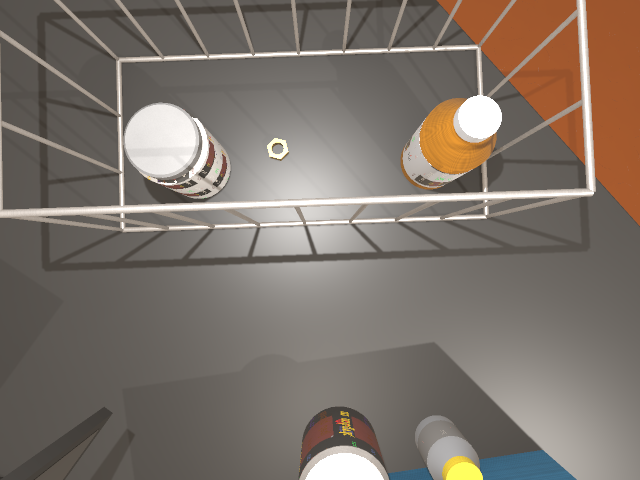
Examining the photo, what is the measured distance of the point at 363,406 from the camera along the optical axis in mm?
493

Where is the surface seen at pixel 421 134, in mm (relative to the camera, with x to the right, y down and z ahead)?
(82, -85, 397)

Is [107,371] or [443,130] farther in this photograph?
[107,371]

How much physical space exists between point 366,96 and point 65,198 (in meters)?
0.324

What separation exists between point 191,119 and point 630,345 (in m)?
0.472

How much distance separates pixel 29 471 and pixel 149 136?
9.17 inches

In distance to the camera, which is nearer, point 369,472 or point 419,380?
point 369,472

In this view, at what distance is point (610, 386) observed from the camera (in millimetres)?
494

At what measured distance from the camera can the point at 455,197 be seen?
0.301 metres

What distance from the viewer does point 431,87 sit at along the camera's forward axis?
19.80 inches

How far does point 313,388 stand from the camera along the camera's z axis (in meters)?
0.494

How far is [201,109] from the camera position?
19.78 inches

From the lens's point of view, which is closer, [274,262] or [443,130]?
[443,130]

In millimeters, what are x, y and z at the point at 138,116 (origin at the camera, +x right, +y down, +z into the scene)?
(-139, -94, 375)

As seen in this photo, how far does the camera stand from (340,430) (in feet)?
1.381

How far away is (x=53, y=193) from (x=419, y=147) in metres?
0.367

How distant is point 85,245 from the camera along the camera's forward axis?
0.498 metres
